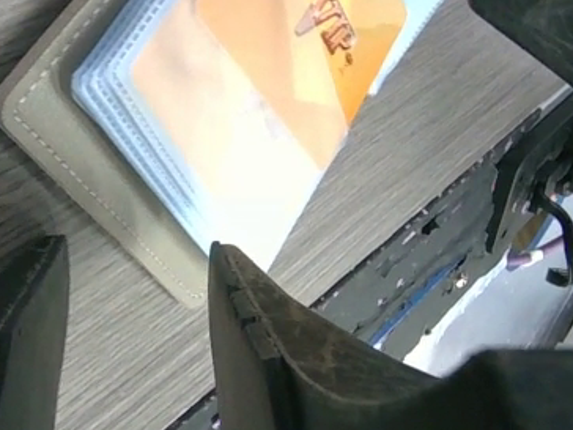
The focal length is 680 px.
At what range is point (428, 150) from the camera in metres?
0.300

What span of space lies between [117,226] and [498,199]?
0.294m

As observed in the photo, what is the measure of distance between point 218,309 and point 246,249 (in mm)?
58

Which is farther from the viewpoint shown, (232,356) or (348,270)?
(348,270)

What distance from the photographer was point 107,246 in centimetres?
16.0

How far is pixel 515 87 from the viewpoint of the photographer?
356mm

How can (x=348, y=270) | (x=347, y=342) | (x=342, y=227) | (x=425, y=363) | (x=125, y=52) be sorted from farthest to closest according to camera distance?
(x=425, y=363) > (x=348, y=270) > (x=342, y=227) > (x=125, y=52) > (x=347, y=342)

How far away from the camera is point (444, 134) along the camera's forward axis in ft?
1.006

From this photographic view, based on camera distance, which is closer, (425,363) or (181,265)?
(181,265)

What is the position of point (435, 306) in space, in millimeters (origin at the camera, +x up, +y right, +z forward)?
(-49, 78, 402)

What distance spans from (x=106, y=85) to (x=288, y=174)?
3.00 inches

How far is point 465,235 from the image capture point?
1.292 feet

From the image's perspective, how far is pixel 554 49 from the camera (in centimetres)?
15.2

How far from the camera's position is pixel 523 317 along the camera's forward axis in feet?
2.073

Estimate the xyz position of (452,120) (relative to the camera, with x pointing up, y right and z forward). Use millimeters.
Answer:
(41, 68, 306)

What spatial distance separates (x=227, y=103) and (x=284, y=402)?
0.299ft

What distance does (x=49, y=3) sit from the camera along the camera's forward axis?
0.379 ft

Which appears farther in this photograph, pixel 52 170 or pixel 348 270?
pixel 348 270

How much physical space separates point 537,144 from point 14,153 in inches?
13.14

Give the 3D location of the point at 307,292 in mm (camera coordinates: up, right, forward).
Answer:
(-29, 7, 268)

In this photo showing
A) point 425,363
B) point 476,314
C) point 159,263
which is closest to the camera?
point 159,263

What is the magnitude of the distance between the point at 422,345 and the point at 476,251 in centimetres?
6.2

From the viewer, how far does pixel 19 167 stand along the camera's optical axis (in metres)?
0.127
